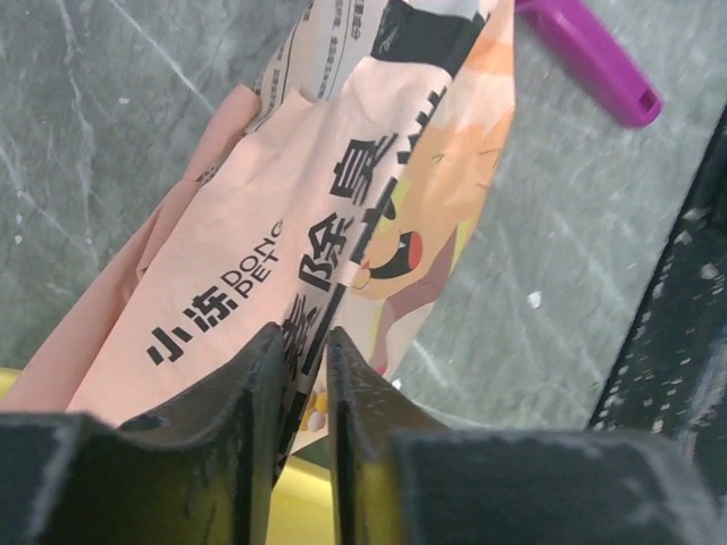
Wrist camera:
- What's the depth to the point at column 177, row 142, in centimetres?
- The camera is 26.7 cm from the point at column 177, row 142.
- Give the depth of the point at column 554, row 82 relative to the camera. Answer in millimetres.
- Roughly 327 mm from the viewpoint.
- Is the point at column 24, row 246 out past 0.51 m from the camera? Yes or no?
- No.
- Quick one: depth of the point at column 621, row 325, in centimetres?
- Somewhere near 34.2 cm.
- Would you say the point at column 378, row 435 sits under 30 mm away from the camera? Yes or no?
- No.
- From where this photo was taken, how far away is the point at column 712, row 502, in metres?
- Somewhere near 0.356 m.
